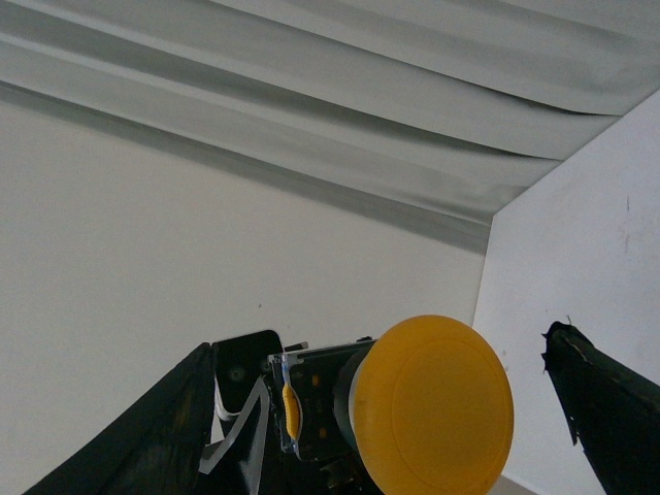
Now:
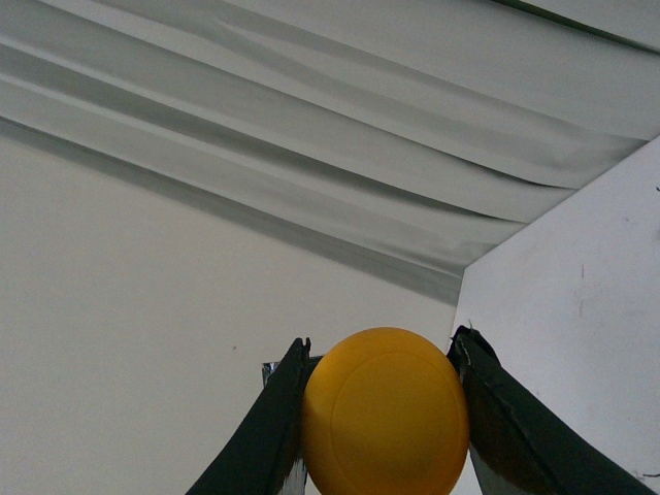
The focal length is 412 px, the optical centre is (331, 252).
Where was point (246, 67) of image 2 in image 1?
out of view
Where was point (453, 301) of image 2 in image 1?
[481, 250]
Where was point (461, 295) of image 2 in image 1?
[490, 243]
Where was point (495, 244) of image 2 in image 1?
[526, 186]
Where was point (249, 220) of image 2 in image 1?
[265, 176]
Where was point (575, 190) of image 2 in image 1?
[619, 116]
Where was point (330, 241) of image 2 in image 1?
[350, 194]
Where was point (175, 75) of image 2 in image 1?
[176, 17]
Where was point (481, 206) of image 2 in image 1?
[511, 143]
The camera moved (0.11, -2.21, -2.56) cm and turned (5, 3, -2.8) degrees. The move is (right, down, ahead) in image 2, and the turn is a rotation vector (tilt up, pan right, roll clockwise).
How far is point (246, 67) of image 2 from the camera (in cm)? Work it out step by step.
Match in image 1: out of view, so can't triangulate
Depth by eye ~ 51.1 cm
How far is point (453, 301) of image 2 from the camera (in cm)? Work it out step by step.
Match in image 1: (481, 250)
Lens distortion: small
With the camera's turn undone = (481, 250) rotated by (-5, -3, 2.8) degrees = (457, 292)
Parallax in y = 292 - 301 = -9 px, too small to triangulate
Depth by eye ~ 93.1 cm
